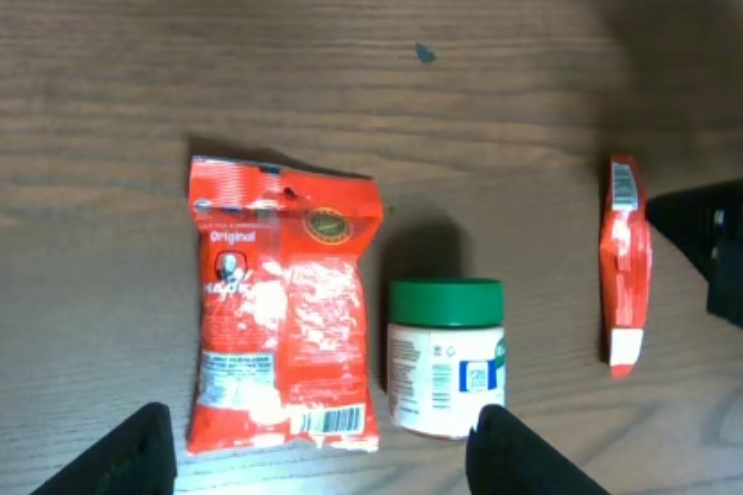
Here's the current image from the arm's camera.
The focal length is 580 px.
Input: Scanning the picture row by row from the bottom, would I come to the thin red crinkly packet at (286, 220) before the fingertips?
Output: No.
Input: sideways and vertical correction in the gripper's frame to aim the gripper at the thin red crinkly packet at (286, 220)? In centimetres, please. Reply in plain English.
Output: The alignment correction needed for the thin red crinkly packet at (286, 220) in the gripper's frame is 2 cm to the left and 7 cm down.
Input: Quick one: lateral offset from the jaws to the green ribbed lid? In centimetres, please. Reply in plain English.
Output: The left/right gap between the gripper fingers and the green ribbed lid measures 6 cm to the right.
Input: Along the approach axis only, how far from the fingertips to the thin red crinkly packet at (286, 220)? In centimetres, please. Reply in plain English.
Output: The axial distance from the jaws to the thin red crinkly packet at (286, 220) is 23 cm.
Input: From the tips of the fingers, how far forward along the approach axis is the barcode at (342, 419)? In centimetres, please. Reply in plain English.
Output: The fingertips would draw even with the barcode at (342, 419) after a forward move of 18 cm.
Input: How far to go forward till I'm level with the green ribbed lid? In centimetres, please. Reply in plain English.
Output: Along the gripper's pointing direction, the green ribbed lid lies ahead of the fingertips by 20 cm.
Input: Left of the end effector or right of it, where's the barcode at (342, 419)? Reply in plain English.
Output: Relative to my fingers, the barcode at (342, 419) is on my right.
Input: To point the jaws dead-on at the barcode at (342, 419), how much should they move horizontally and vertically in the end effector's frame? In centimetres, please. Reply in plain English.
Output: The alignment correction needed for the barcode at (342, 419) in the gripper's own frame is 1 cm to the right and 17 cm down.
